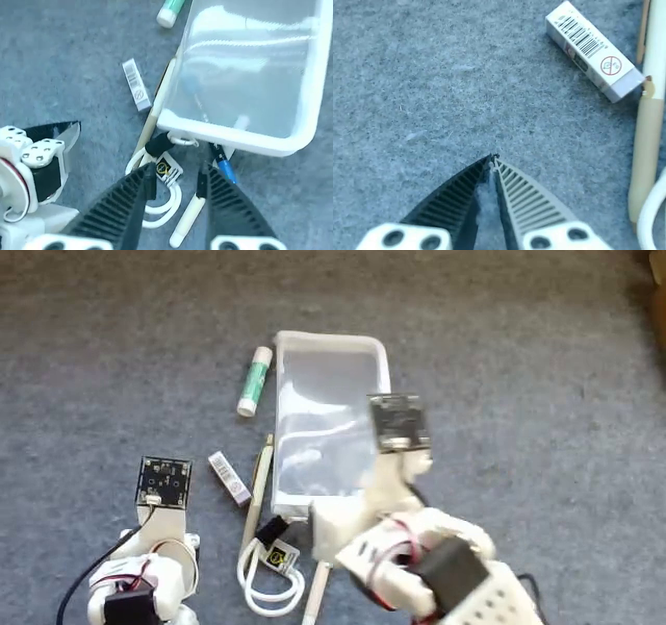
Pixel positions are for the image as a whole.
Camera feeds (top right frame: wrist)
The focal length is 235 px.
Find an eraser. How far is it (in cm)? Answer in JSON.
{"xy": [590, 49], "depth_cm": 12.1}
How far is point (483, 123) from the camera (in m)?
0.140
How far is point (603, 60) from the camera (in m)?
0.120
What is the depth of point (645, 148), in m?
0.119
